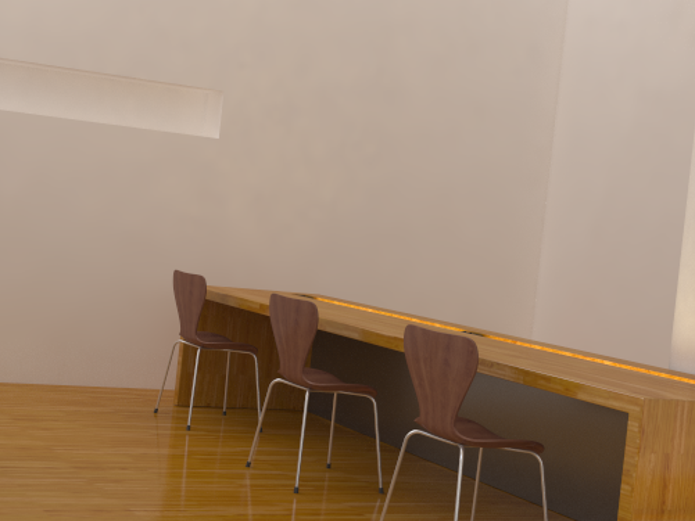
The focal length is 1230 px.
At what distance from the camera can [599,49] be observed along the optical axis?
7443 millimetres

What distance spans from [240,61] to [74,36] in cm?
95

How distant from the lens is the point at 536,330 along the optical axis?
775cm

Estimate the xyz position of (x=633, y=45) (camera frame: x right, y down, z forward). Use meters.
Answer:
(1.61, -1.23, 7.20)

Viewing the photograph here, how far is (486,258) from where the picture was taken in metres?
7.57

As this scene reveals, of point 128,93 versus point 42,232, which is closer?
point 42,232

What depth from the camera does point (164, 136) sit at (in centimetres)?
648

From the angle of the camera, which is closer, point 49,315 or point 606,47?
point 49,315

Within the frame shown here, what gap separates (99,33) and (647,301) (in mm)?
3299

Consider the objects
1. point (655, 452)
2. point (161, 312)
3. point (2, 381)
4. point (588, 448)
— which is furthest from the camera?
point (161, 312)

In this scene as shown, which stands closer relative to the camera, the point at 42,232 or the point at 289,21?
the point at 42,232

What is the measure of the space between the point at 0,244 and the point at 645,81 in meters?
3.67

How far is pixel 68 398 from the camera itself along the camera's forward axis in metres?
5.91

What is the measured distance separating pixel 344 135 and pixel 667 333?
205 centimetres

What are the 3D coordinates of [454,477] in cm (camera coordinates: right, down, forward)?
(43, 89, 515)

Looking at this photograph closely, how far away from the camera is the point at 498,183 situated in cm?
757

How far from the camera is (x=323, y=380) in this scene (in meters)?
4.84

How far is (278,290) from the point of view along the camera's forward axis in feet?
22.6

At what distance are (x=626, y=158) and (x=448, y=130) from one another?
3.31 feet

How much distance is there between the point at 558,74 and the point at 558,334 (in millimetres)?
1598

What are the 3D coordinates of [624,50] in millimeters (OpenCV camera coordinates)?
(1580, -1209, 7259)

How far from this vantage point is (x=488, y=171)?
7.53 meters

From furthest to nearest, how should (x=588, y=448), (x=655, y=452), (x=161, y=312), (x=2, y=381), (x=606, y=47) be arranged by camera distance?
(x=606, y=47) > (x=161, y=312) > (x=2, y=381) > (x=588, y=448) > (x=655, y=452)
